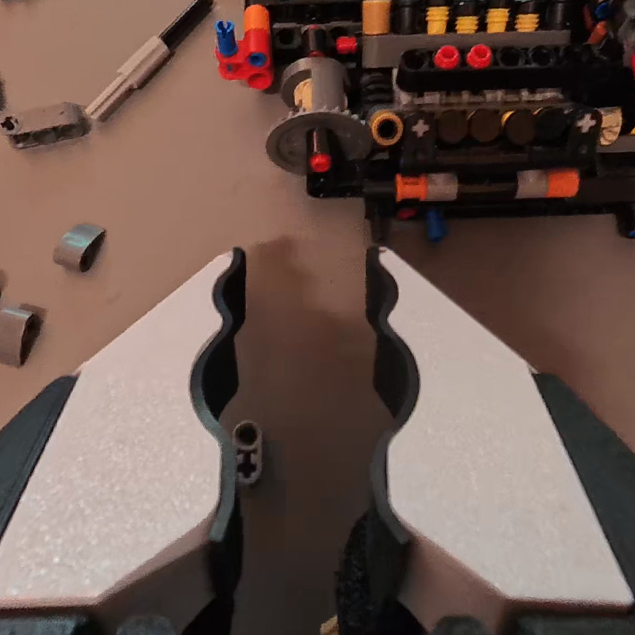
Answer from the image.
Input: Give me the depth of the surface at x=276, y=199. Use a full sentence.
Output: The image puts the surface at x=276, y=199 at a depth of 175 millimetres.
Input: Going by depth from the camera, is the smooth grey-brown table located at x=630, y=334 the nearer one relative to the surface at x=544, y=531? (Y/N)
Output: N.
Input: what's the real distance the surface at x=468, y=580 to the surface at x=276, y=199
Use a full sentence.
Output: From the surface at x=468, y=580 to the surface at x=276, y=199 it is 130 millimetres.
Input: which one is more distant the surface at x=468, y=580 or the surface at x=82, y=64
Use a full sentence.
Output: Ranking the surface at x=468, y=580 and the surface at x=82, y=64 by depth, the farther comes out as the surface at x=82, y=64.
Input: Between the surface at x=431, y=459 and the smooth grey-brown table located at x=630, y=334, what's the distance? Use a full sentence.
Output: The estimated distance from the smooth grey-brown table located at x=630, y=334 to the surface at x=431, y=459 is 114 millimetres.
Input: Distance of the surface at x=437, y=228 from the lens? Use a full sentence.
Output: Along the camera's viewing axis, the surface at x=437, y=228 is 162 millimetres out.
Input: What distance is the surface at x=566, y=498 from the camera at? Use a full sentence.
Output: The z-distance from the camera to the surface at x=566, y=498 is 74 millimetres.
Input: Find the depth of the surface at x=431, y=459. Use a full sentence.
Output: Looking through the camera, the surface at x=431, y=459 is about 79 millimetres away.
